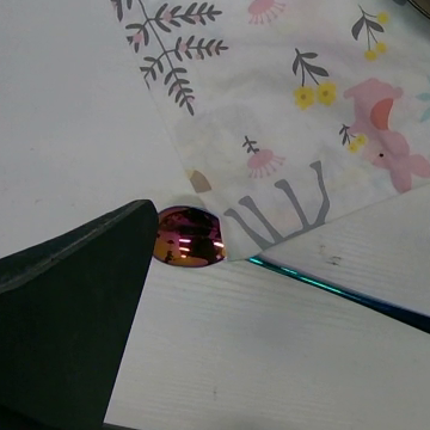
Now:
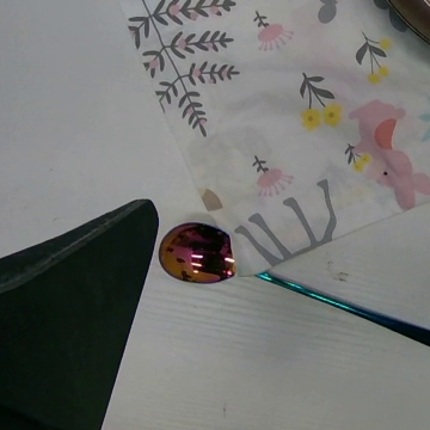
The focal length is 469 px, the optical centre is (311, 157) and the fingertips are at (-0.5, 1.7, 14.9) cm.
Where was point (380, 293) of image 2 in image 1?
[374, 277]
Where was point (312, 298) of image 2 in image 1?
[305, 282]
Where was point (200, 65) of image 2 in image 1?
[186, 39]
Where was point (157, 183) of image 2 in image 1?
[143, 164]
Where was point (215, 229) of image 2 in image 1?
[204, 213]
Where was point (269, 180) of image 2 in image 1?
[259, 162]
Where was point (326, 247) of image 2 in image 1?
[319, 230]
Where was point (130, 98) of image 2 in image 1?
[113, 74]
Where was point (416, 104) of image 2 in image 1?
[414, 83]
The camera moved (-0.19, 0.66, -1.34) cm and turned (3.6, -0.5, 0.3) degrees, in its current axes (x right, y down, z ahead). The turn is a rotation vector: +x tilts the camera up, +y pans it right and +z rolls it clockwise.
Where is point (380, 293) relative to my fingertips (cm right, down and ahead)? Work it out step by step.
In image 1: (374, 277)
Lens distortion: small
Without the rotation = (374, 277) rotated by (-3.6, 0.5, -0.3) degrees = (380, 309)
Shift in y = 309 - 293 = 16 px
Pixels from centre = 309 - 157 = 152 px
Depth = (focal length * move down - pixels from centre * move ahead) / shift = (469 * 0.66 - 152 * (-1.34)) / 16 = (309.54 - (-203.68)) / 16 = 513.22 / 16 = 32.1 cm
Right of the camera = (x - centre x) * depth / focal length = (380 - 311) * 32.1 / 469 = 4.7 cm
Down from the camera = (y - centre y) * depth / focal length = (293 - 157) * 32.1 / 469 = 9.3 cm
From the fingertips = (right, down, depth) - fingertips = (4.7, 9.3, 32.1) - (-0.5, 1.7, 14.9) = (5.2, 7.6, 17.2) cm
Between the fingers? no
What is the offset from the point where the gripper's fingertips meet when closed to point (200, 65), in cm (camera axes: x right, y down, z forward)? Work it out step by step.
In image 1: (186, 39)
Lens distortion: small
Without the rotation = (186, 39) rotated by (-3.6, 0.5, -0.3) degrees = (192, 71)
Shift in x = 192 - 200 = -8 px, too small to triangulate
Depth: about 31.5 cm
Right of the camera: about -7.6 cm
Down from the camera: about -6.3 cm
From the fingertips = (right, down, depth) - fingertips = (-7.6, -6.3, 31.5) - (-0.5, 1.7, 14.9) = (-7.1, -8.0, 16.6) cm
Between the fingers? no
